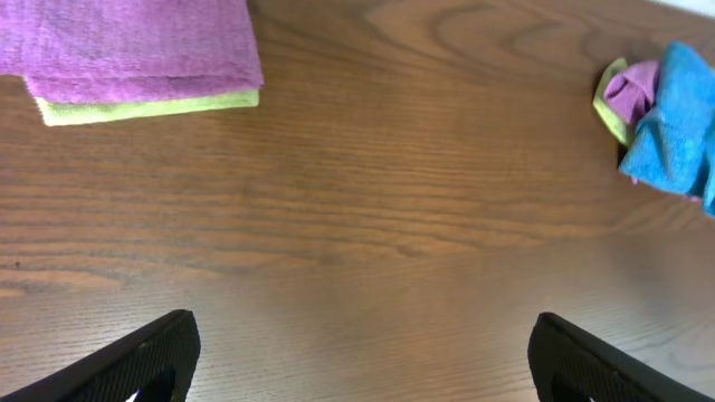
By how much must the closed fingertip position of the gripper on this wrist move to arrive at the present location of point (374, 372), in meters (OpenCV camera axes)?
(0.015, 0.135, 0.261)

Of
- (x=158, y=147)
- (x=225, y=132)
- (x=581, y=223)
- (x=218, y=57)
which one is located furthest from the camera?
(x=581, y=223)

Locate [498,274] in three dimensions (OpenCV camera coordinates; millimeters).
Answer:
(160, 84, 418)

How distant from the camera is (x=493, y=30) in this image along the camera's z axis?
428mm

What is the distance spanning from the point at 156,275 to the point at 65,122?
0.128 metres

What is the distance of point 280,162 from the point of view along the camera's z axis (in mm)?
329

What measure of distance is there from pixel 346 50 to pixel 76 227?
0.276 metres

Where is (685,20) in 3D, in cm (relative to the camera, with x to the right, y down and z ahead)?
(52.0, -29.0, 57.6)

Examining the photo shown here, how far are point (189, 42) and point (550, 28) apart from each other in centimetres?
43.8

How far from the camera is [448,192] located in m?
0.395

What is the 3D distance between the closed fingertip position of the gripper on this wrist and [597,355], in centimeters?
5.4

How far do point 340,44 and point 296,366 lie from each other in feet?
1.011

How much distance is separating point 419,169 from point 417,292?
12.8 cm

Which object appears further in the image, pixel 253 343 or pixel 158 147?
pixel 253 343

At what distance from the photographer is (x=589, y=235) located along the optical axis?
477mm

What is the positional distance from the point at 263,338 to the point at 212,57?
231 millimetres

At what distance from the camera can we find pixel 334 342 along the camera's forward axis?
34.2 centimetres

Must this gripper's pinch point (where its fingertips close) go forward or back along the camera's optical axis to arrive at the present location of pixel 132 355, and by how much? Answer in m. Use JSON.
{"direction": "back", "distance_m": 0.025}

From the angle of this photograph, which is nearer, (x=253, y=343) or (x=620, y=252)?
(x=253, y=343)

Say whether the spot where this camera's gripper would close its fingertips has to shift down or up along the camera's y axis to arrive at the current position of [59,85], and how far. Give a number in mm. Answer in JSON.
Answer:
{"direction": "up", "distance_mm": 107}

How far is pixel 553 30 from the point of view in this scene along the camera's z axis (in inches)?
18.33

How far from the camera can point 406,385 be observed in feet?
1.209

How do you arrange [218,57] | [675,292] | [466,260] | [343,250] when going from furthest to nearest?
1. [675,292]
2. [466,260]
3. [343,250]
4. [218,57]

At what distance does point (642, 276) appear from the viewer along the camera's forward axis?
0.515 metres

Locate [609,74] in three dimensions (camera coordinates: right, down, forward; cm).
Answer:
(33.8, -17.3, 48.7)

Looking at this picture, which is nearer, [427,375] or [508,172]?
[427,375]

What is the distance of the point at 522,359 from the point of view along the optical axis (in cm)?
42.8
